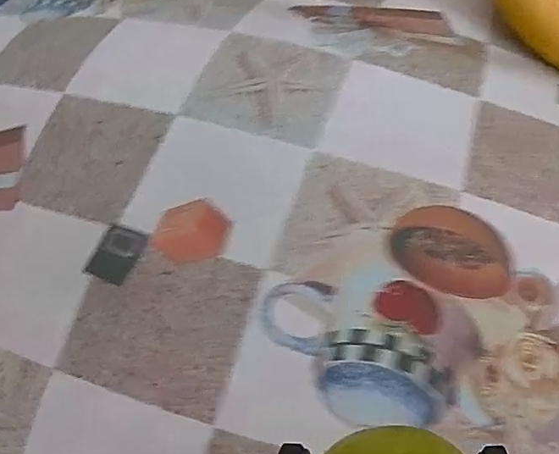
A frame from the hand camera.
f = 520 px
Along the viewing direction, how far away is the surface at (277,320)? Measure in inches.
7.4 in
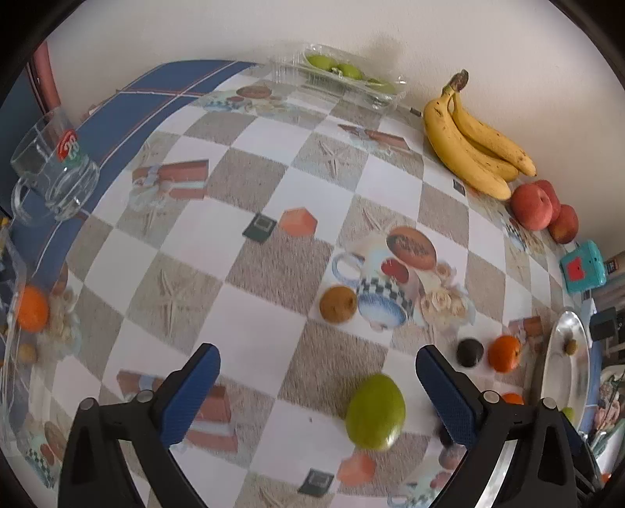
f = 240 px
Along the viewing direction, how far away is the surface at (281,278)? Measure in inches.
7.0 in
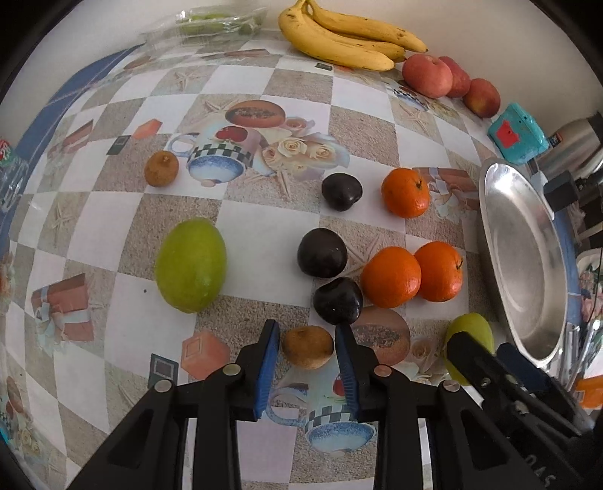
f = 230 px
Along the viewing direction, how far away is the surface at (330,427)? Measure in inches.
4.6 in
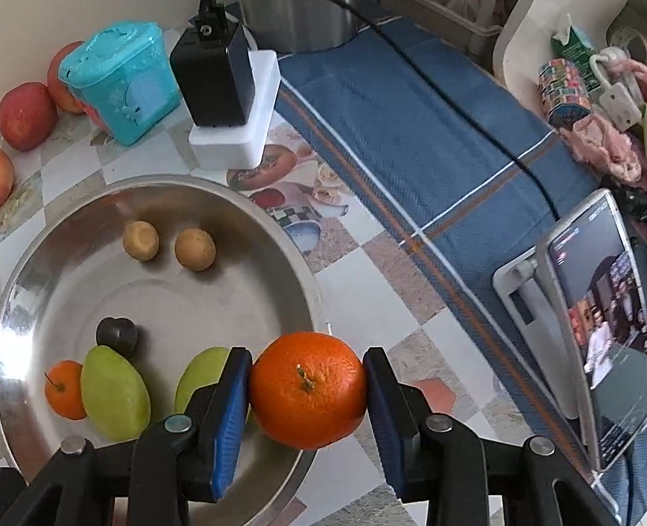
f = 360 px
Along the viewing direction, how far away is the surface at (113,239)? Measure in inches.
8.6 in
